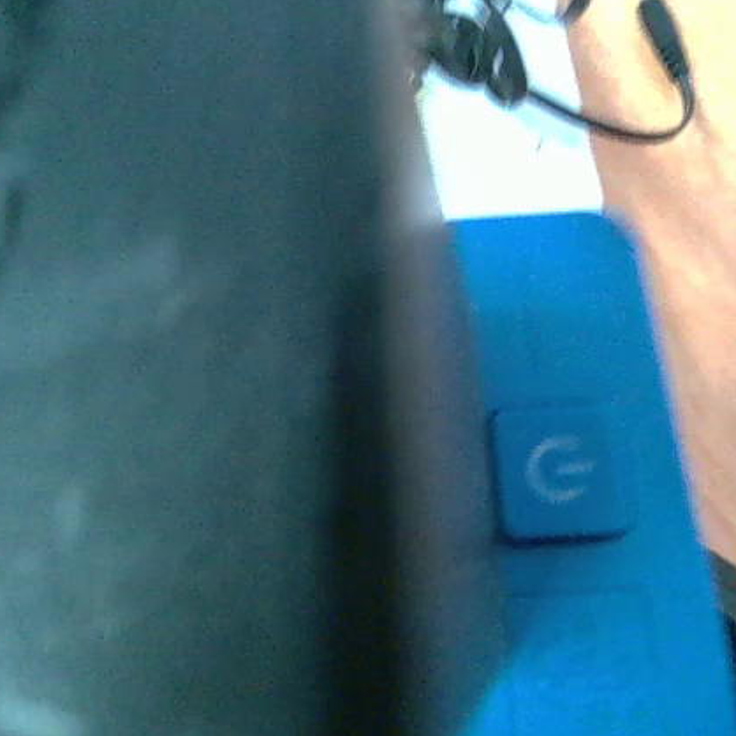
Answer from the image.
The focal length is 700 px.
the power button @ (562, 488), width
It measures about 1.1 cm.
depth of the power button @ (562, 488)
Close to 6.2 cm.
